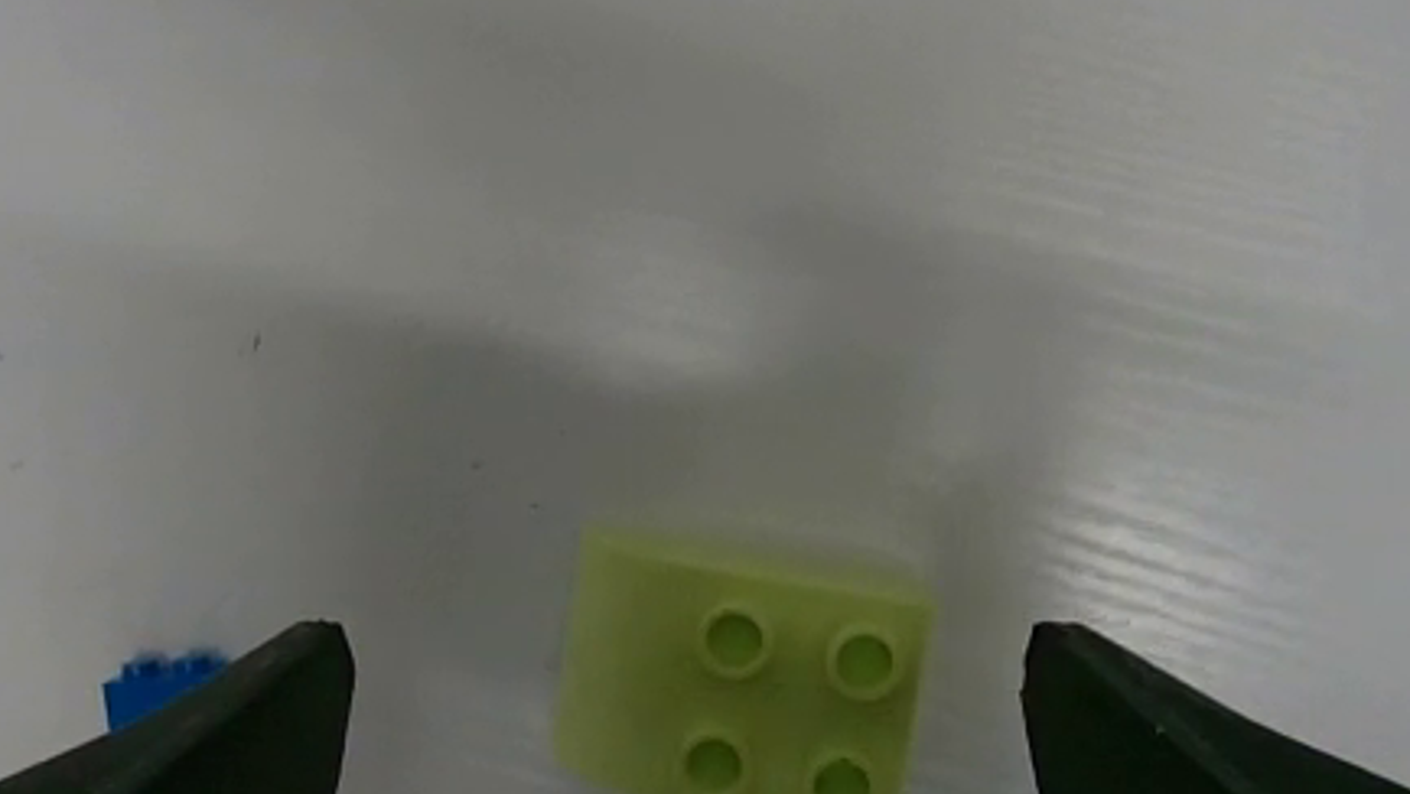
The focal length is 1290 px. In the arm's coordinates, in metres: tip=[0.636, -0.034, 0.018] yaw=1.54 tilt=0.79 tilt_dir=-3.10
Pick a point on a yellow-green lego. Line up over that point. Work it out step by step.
Yellow-green lego: pixel (731, 678)
Going straight down, the gripper lands at: (692, 628)
Error right in the picture ≈ 0.005 m
Error up in the picture ≈ -0.006 m
Picture right, in the arm's axes = (cos(yaw), sin(yaw)) = (cos(1.54), sin(1.54)) = (0.031, 1.000)
Picture up, in the arm's axes = (-sin(yaw), cos(yaw)) = (-1.000, 0.031)
Move = error right · picture right + error up · picture up = 0.005 · (0.031, 1.000) + (-0.006) · (-1.000, 0.031) = (0.006, 0.005) m
Target = tip + move = (0.636, -0.034) + (0.006, 0.005) = (0.642, -0.029) m
Length of the move = √(0.006² + 0.005²) = 0.008 m
Lined up before the move (within 0.02 m)? 0.008 < 0.02, so yes
